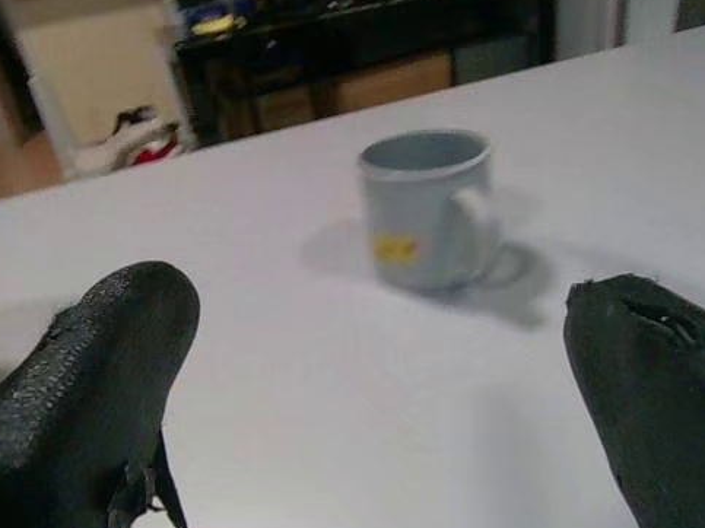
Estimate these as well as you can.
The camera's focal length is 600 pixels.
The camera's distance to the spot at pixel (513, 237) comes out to 15.5 in.
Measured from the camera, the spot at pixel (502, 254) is 14.9 in away.
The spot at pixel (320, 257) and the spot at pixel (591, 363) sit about 12.7 in from each other.
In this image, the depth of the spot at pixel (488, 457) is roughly 9.5 in.
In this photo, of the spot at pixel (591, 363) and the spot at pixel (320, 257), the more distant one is the spot at pixel (320, 257).
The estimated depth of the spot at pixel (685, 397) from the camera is 2.9 in.
